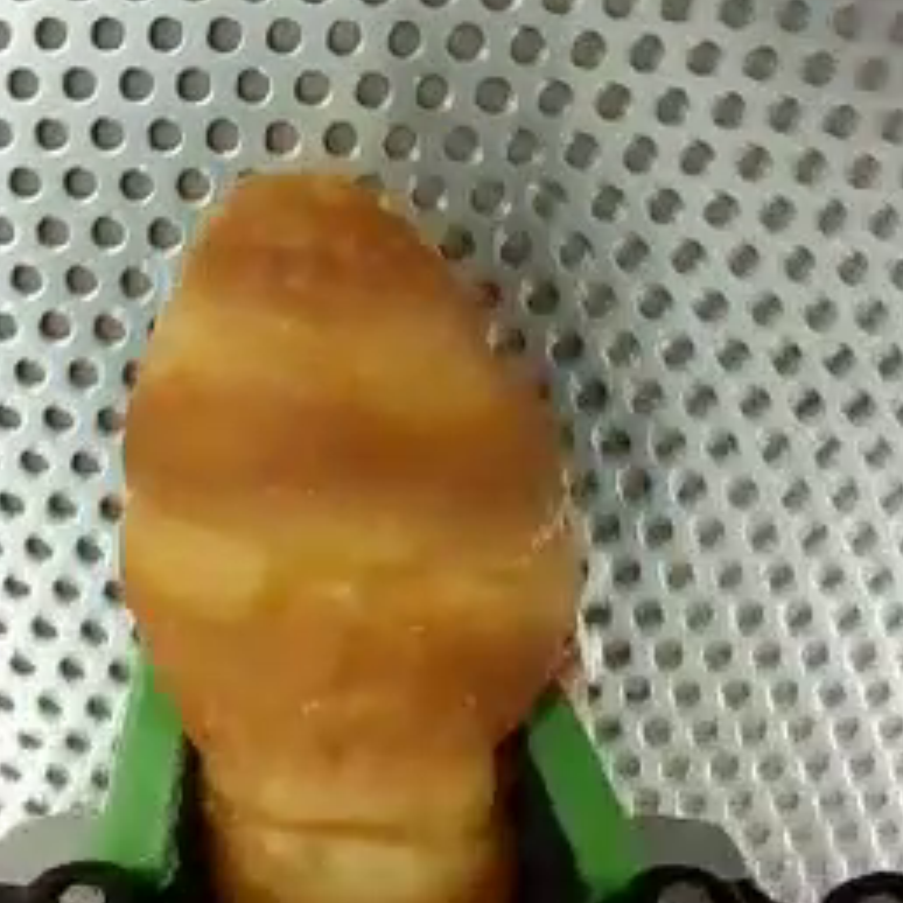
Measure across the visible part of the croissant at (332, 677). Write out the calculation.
Physical size ≈ 4.0 cm
Edge pixels: (162, 677), (551, 677)
Size in the image = 551 - 162 = 389 px
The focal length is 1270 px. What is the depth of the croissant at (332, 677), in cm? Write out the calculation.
Distance = focal length * physical size / size in the image = 1270 * 4.0 / 389 = 13.1 cm
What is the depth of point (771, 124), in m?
0.170
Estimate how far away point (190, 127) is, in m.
0.172
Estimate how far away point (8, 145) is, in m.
0.175
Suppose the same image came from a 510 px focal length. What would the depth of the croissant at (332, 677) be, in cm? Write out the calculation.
Distance = focal length * physical size / size in the image = 510 * 4.0 / 389 = 5.2 cm
